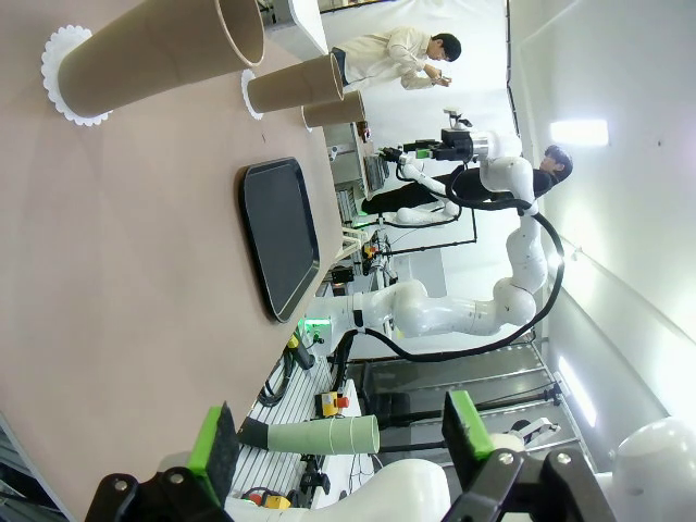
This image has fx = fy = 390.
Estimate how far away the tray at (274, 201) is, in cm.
73.4
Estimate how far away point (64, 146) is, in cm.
23.7
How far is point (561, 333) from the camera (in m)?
3.277
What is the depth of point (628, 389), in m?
2.120
